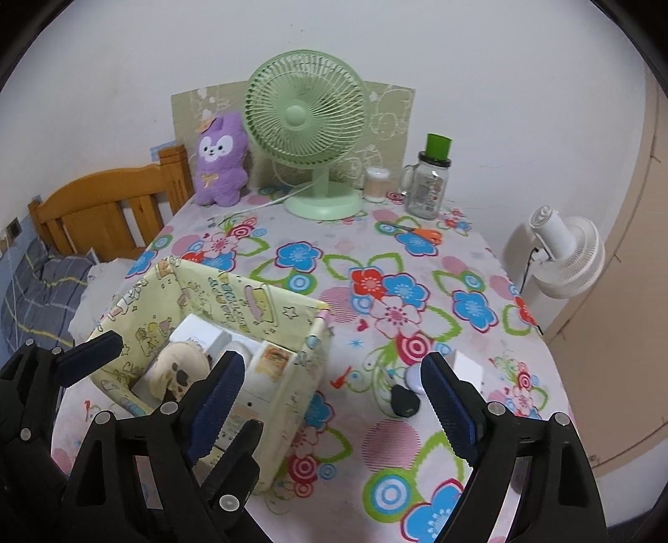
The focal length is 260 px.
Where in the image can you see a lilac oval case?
(416,378)

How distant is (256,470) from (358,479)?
0.506ft

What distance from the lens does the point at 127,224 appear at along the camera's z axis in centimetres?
65.2

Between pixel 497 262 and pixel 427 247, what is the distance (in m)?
0.158

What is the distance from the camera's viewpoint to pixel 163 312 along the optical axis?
0.813ft

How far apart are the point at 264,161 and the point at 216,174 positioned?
0.456 ft

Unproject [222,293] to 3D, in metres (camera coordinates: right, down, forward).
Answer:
(-0.108, 0.007, 0.239)

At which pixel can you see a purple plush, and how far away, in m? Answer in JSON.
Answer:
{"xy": [219, 159], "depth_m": 0.472}

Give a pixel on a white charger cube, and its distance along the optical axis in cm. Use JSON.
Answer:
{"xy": [468, 366], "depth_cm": 24.0}

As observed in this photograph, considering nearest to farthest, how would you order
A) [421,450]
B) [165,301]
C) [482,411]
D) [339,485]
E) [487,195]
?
1. [482,411]
2. [339,485]
3. [421,450]
4. [165,301]
5. [487,195]

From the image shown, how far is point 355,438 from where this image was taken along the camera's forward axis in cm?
21.4

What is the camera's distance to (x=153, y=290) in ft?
0.752

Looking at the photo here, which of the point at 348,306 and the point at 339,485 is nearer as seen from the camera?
the point at 339,485

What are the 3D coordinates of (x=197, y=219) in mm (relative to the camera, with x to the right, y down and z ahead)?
(-291, -145, 492)

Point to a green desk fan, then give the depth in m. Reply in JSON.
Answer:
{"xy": [307, 125], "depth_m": 0.337}

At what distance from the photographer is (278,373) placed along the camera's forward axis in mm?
232

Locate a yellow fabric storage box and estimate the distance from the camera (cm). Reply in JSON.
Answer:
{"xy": [288, 401], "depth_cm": 15.2}

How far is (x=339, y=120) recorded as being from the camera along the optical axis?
0.334 meters

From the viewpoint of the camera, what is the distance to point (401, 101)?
0.469 metres

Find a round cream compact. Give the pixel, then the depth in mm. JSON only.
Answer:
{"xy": [178, 368], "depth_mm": 217}

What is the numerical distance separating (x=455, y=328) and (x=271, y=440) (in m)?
0.272

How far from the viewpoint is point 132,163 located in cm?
52.3

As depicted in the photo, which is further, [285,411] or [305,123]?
[305,123]
